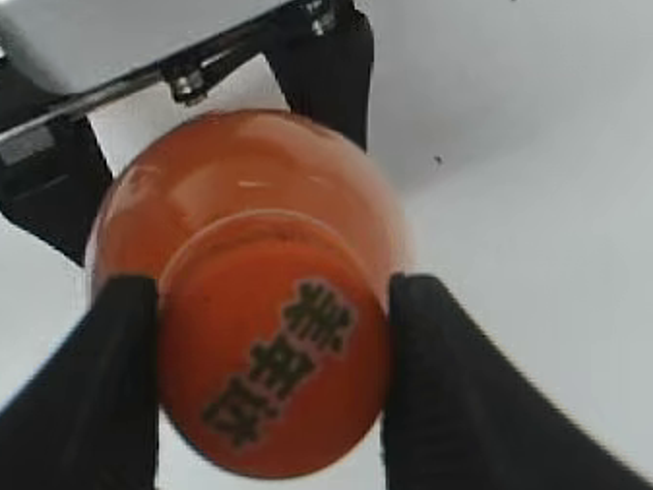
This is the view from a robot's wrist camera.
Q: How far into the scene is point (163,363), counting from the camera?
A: That's 11cm.
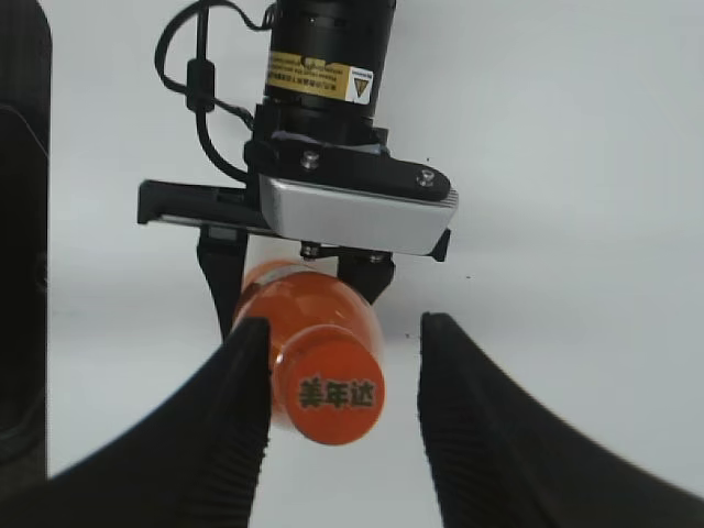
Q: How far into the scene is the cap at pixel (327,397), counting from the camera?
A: That's 16cm.
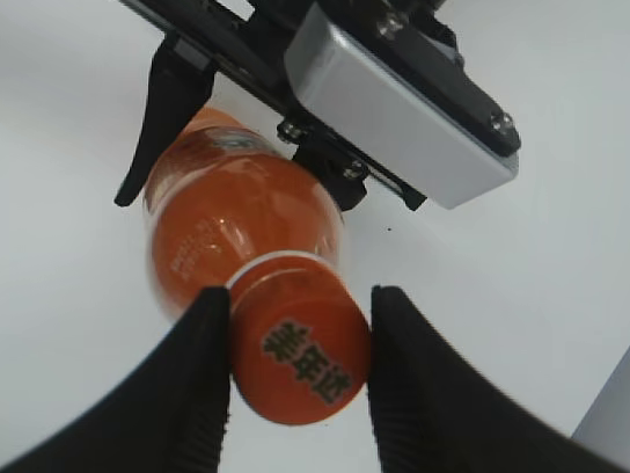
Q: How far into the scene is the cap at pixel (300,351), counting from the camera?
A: That's 11cm.
